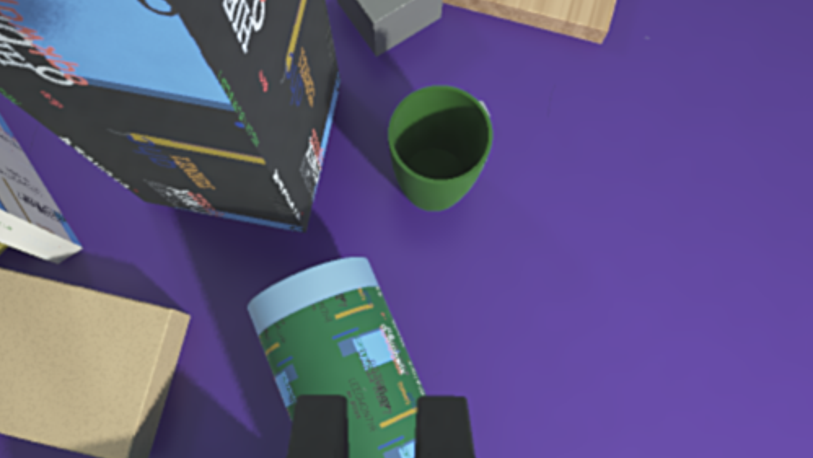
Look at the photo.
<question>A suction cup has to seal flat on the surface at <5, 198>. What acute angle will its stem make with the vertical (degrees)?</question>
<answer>90 deg</answer>
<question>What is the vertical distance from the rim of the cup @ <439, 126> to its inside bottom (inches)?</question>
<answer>2.3 inches</answer>
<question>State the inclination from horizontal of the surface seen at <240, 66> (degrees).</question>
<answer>90 deg</answer>
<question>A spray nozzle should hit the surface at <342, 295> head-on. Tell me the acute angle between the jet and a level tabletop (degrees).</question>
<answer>63 deg</answer>
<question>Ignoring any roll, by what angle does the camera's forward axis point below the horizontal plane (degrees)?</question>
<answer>75 deg</answer>
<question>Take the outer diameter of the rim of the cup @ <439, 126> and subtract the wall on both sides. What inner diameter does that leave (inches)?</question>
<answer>1.7 inches</answer>
